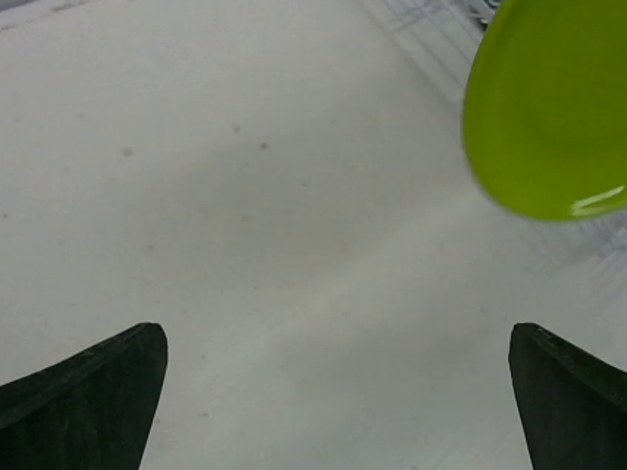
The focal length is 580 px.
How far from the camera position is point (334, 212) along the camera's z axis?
18.91 inches

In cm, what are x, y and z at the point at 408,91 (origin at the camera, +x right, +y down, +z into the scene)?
(9.2, -13.6, 55.2)

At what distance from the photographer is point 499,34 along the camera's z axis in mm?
203

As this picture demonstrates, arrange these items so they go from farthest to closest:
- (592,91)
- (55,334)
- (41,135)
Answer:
1. (41,135)
2. (55,334)
3. (592,91)

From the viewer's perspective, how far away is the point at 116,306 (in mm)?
411

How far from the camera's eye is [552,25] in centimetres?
21.4

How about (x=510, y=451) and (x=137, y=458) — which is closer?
(x=137, y=458)

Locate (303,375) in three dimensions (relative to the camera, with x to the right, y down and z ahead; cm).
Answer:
(-0.7, 10.3, 41.8)

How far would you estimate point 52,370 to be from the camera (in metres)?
0.111

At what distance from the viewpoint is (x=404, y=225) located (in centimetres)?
48.9

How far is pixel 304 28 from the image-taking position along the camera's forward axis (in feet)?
1.825

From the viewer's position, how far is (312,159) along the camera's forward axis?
497 millimetres

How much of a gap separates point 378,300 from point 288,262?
7.7 cm

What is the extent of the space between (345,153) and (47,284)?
0.257 m

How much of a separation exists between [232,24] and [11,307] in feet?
1.011

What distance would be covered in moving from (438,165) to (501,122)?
0.967 feet

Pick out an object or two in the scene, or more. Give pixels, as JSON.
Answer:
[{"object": "wire rack", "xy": [435, 2]}]

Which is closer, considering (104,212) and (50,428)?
(50,428)
